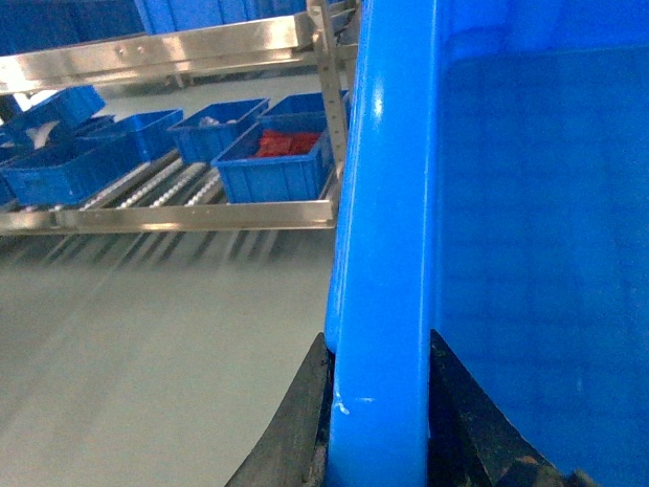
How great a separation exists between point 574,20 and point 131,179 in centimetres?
191.6

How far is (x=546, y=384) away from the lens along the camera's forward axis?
20.0 cm

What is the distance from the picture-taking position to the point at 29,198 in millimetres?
1766

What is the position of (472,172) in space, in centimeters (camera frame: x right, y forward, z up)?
(8.7, 24.5, 4.2)

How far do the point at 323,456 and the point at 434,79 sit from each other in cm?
7.2

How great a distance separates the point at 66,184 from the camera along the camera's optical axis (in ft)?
5.492

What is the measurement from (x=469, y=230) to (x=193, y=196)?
1.542 meters

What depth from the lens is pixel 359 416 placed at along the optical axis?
0.216ft

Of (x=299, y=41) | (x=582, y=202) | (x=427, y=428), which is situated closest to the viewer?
(x=427, y=428)

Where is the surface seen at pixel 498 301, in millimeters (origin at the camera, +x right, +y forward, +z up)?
(91, 217, -30)

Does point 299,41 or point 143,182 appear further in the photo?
point 143,182

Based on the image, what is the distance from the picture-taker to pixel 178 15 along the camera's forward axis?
1.090 m

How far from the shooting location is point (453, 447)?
0.064m

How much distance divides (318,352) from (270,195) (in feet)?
4.488

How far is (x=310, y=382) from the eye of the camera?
2.84 inches

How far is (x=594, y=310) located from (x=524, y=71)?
149mm

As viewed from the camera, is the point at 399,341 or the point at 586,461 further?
the point at 586,461

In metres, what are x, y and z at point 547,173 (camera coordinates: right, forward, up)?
(0.127, 0.235, 0.040)

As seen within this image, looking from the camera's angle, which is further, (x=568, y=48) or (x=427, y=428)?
(x=568, y=48)

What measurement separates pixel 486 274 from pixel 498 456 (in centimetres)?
17.4

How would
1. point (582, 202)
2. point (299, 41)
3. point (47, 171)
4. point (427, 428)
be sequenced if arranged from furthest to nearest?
point (47, 171), point (299, 41), point (582, 202), point (427, 428)

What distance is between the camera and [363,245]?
7.4 cm

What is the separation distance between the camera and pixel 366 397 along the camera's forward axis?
0.220 feet
